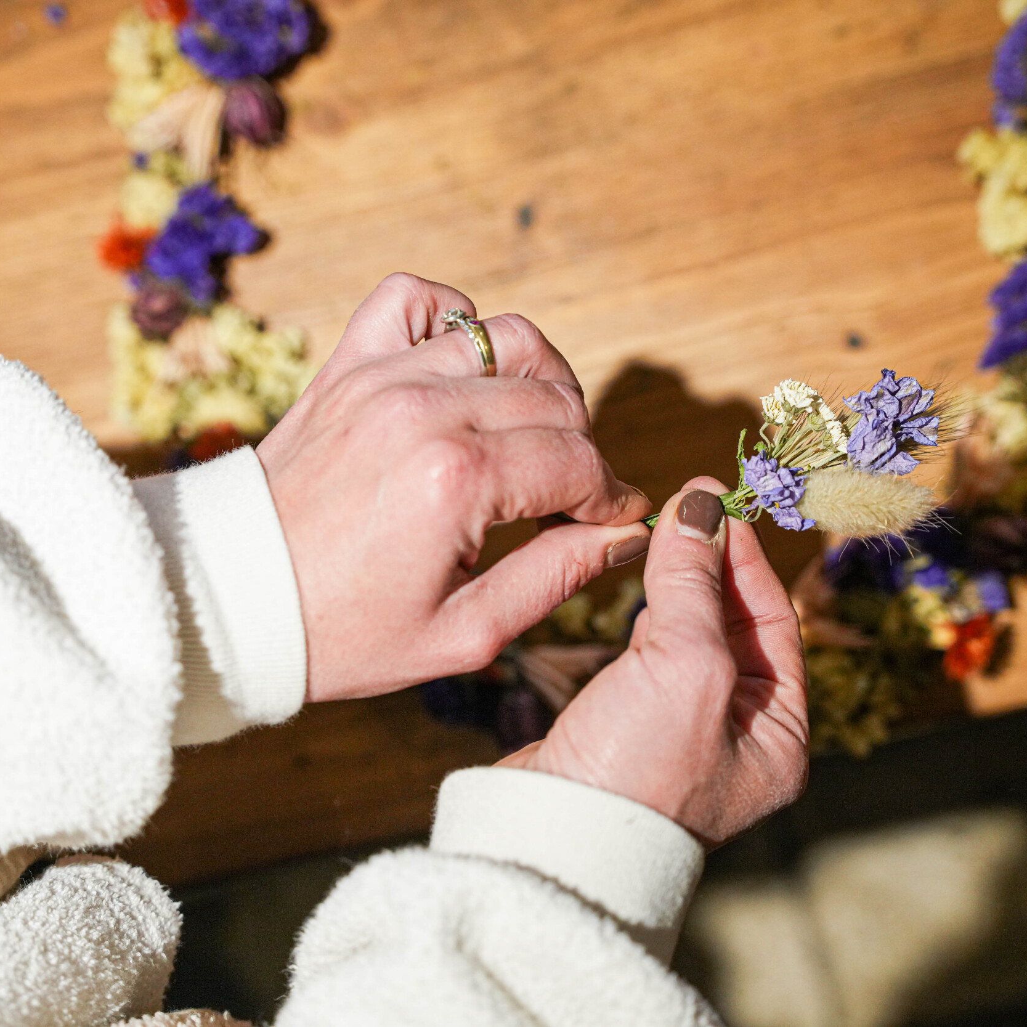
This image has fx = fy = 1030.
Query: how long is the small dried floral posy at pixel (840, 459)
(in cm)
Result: 9.3 cm
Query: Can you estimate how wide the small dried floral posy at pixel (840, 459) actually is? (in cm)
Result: 4.9 cm
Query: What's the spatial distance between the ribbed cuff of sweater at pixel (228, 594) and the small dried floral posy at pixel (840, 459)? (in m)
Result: 0.189 m
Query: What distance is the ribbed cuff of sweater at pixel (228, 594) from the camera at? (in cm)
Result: 27.7 cm
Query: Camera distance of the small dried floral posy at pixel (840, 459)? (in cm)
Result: 32.9 cm
